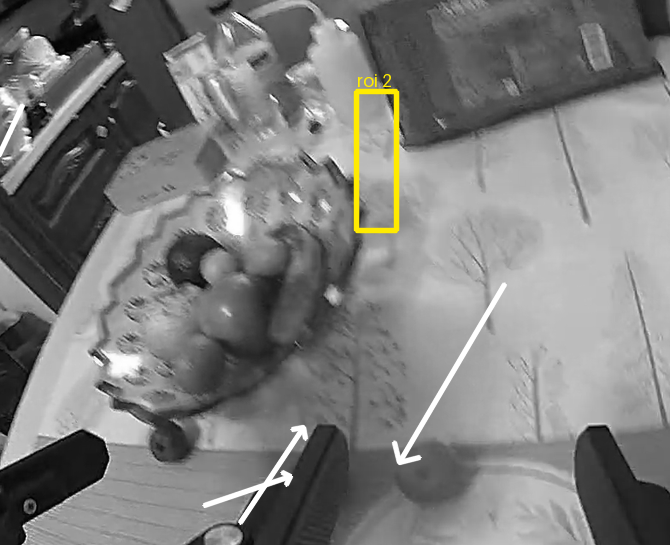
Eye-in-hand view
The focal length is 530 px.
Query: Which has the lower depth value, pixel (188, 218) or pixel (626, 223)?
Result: pixel (626, 223)
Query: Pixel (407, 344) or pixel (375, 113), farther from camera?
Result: pixel (375, 113)
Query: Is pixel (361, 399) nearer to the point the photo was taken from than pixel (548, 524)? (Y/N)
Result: N
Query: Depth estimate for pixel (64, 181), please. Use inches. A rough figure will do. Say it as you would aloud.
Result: fifty-seven inches
